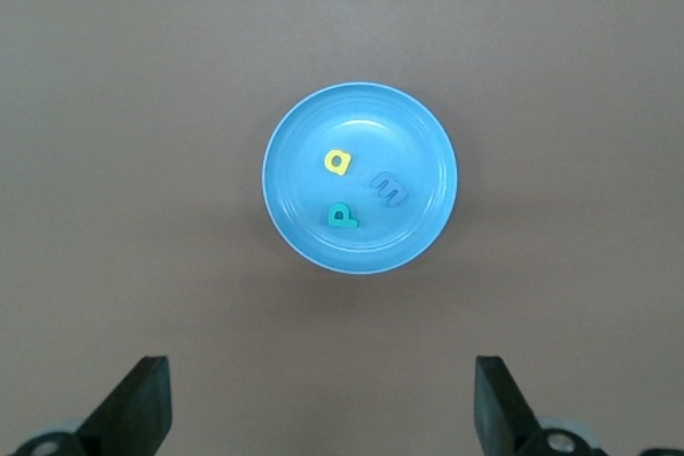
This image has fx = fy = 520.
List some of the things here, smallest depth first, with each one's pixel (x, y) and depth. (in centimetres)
yellow letter: [345, 158]; 54.4 cm
blue plate: [360, 178]; 54.9 cm
teal letter: [339, 213]; 55.0 cm

